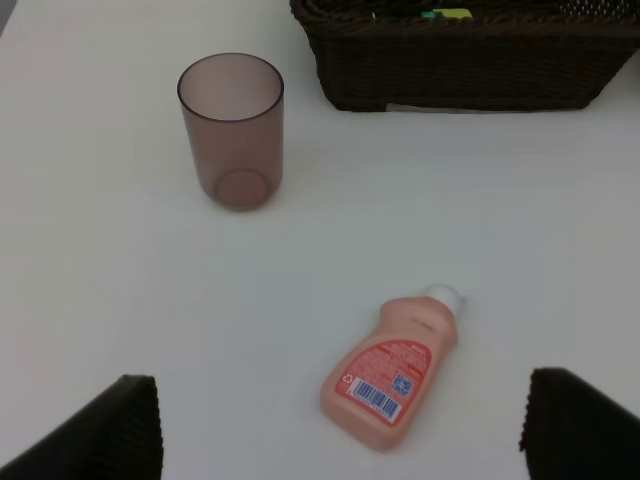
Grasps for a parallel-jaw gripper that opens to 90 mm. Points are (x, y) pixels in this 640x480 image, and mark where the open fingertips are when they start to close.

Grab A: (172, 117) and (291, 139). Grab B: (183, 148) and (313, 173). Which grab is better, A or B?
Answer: A

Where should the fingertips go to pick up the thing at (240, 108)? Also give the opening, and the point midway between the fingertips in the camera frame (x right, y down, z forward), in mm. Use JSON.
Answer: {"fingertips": [[168, 122], [299, 114]], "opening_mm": 90, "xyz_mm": [-62, -87, 422]}

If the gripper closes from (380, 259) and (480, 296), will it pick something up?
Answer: No

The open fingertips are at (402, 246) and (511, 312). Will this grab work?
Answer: No

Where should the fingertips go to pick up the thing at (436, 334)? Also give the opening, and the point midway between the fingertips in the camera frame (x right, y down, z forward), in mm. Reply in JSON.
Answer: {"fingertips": [[352, 331], [450, 390]], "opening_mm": 72, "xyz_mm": [48, 75, 392]}

